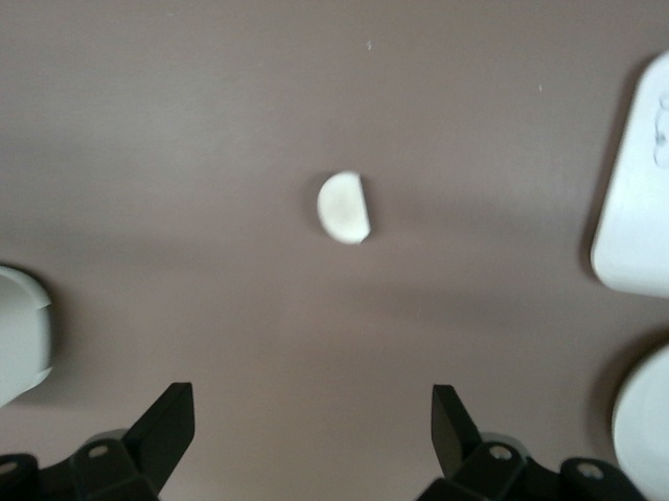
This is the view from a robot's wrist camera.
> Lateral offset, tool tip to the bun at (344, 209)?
0.016 m to the right
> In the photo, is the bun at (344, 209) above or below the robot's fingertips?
above
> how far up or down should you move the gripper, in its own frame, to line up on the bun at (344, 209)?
0.085 m up
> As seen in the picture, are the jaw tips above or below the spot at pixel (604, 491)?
above
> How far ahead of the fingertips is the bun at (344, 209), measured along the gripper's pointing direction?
0.209 m
